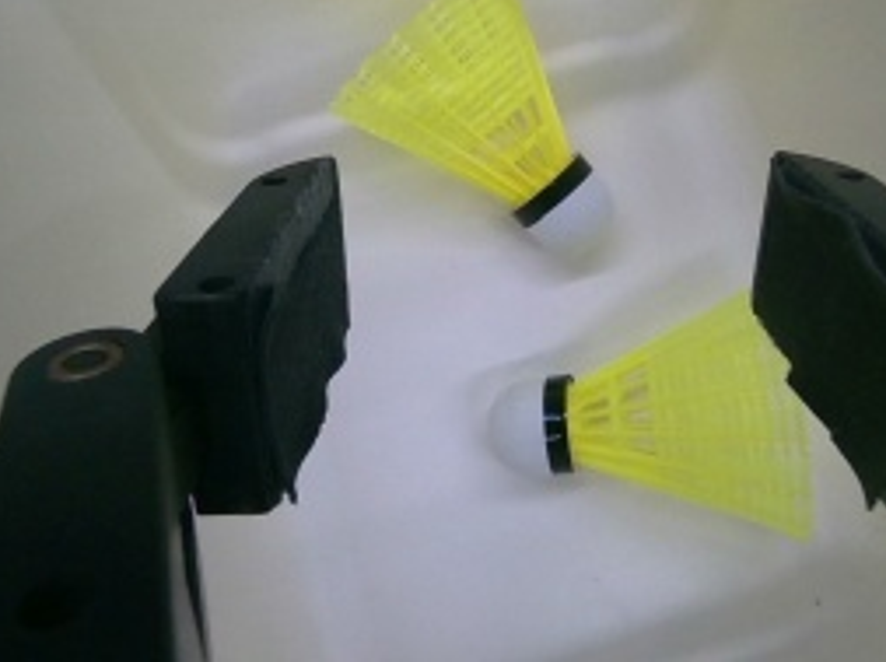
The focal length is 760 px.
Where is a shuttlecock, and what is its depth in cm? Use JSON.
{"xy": [446, 92], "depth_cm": 19.8}
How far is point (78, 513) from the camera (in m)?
0.055
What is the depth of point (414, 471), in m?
0.223
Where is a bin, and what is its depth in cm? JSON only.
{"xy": [82, 5], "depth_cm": 17.6}
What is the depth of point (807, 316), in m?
0.097
